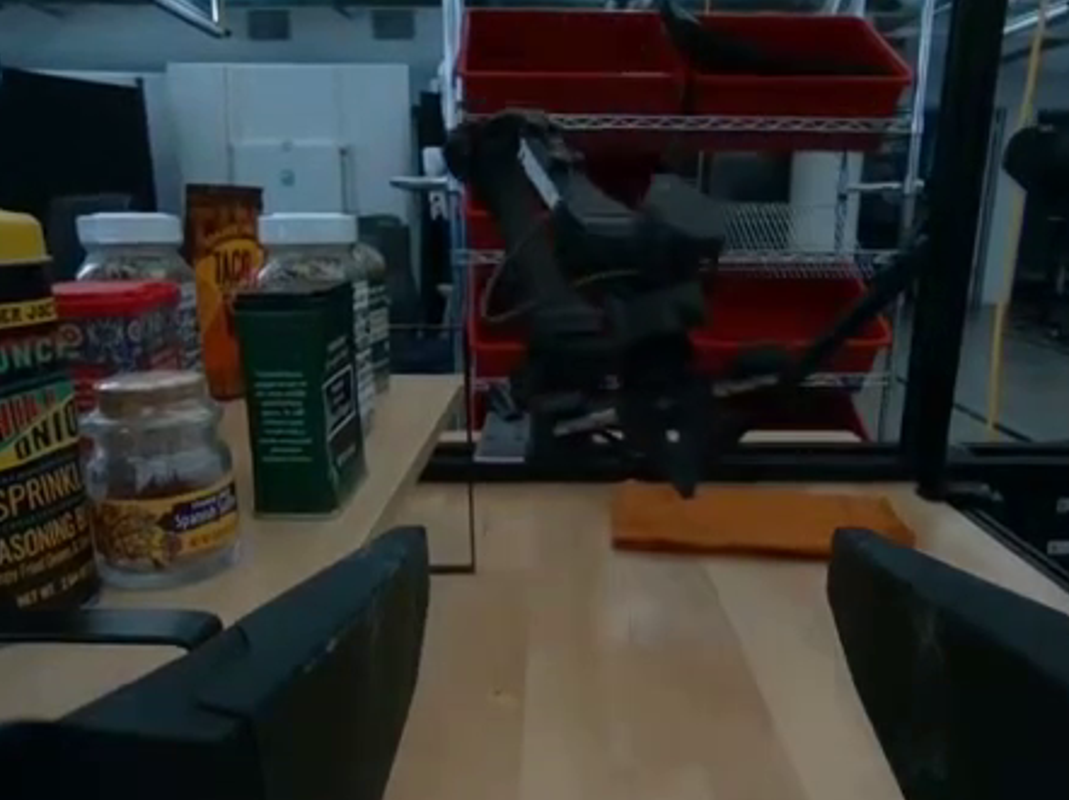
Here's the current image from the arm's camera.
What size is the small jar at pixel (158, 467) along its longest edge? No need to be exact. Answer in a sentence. Based on the photo, the length of the small jar at pixel (158, 467) is estimated at 64 mm.
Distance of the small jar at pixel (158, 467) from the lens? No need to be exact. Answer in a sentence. The small jar at pixel (158, 467) is at a depth of 224 mm.
